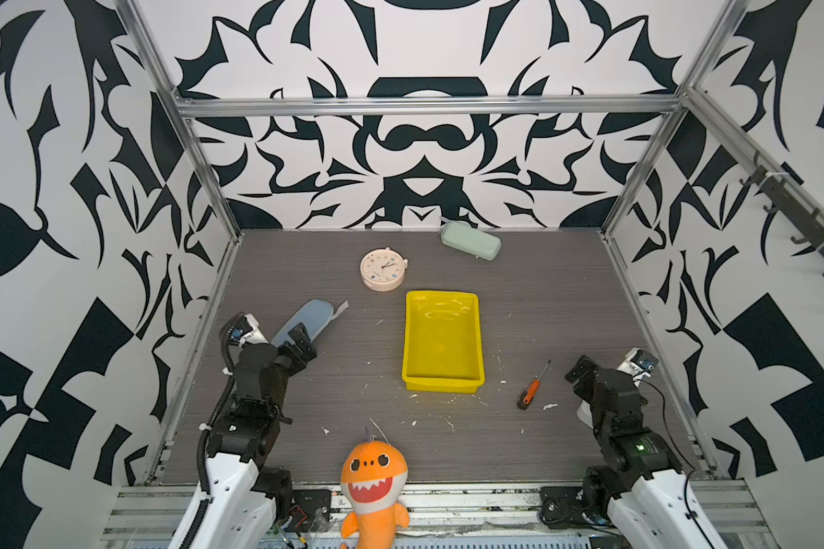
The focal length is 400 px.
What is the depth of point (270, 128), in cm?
101.2
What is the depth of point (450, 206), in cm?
122.0
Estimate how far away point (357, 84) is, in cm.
93.3
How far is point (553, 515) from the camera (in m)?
0.74
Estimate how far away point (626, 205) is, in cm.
117.6
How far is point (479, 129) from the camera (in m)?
1.02
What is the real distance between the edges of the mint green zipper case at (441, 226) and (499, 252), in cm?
19.4
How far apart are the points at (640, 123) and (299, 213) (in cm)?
97.6
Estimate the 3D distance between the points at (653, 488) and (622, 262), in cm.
81.9
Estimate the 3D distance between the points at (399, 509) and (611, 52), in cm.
103.6
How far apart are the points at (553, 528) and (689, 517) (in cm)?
28.6
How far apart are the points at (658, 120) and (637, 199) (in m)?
0.23
